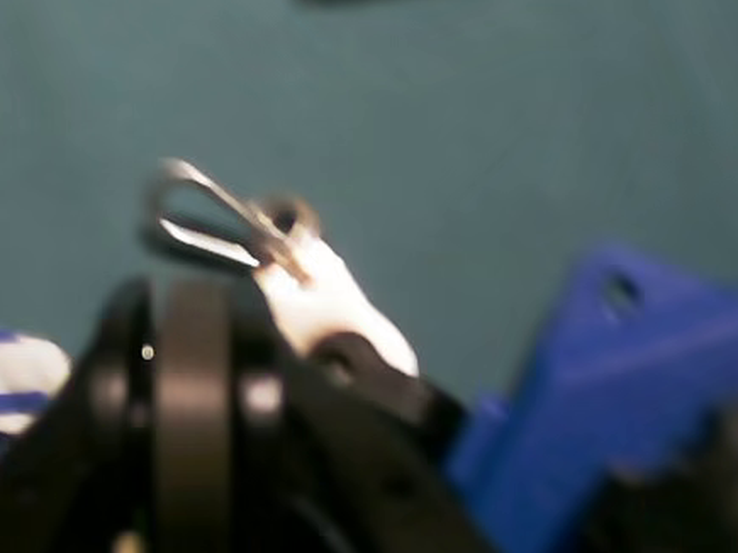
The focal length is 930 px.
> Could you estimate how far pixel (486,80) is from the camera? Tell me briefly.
Close to 9.3 inches.
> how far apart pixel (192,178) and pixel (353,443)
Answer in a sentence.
I'd say 6.3 inches.
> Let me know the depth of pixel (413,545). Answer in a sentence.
The camera is 2.9 inches from pixel (413,545).
